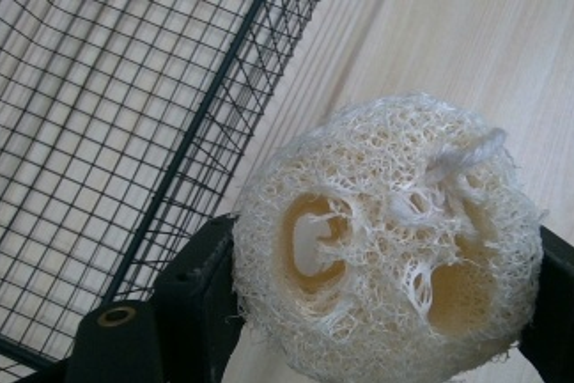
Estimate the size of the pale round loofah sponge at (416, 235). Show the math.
Real size ≈ 6.3 cm
Edges: (243, 313), (520, 190)
Size in the image = √((520 - 243)² + (313 - 190)²) = 303 px
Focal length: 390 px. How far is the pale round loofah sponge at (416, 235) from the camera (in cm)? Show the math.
Depth = focal length · real size / size in the image = 390 · 6.3 / 303 = 8.1 cm
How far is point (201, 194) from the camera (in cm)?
22.1
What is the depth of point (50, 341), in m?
0.211
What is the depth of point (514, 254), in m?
0.076
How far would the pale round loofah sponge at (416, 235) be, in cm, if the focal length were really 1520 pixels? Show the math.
Depth = focal length · real size / size in the image = 1520 · 6.3 / 303 = 31.6 cm
